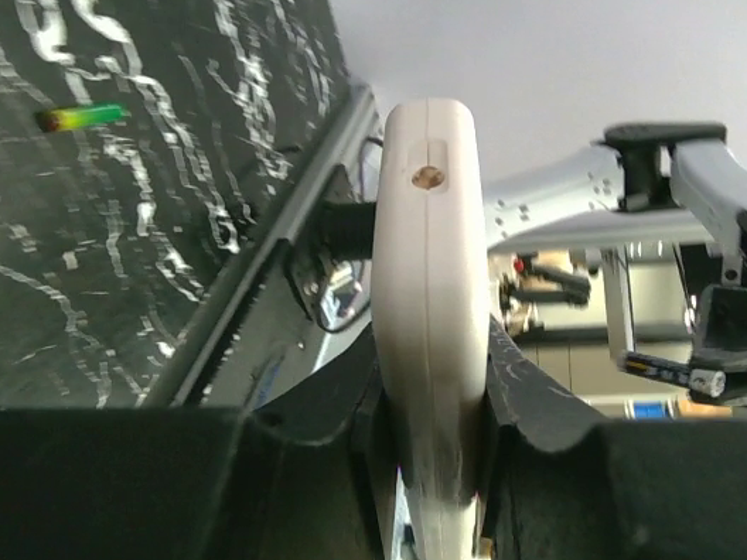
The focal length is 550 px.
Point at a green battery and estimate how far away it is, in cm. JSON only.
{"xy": [65, 118], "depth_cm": 26.9}
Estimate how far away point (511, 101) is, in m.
0.805
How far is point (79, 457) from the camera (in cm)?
3.2
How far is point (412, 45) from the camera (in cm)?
76.5
